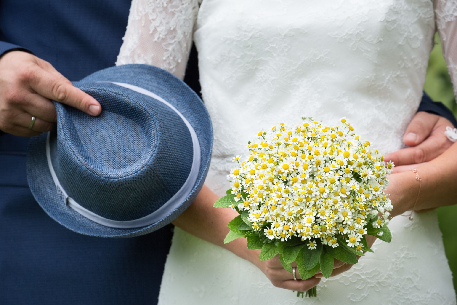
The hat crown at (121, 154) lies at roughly 0.654 m from the camera.
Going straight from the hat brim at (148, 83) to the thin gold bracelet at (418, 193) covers 0.395 m.
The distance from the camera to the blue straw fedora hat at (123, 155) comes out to 0.654 m.
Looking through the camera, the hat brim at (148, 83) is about 0.726 m away.
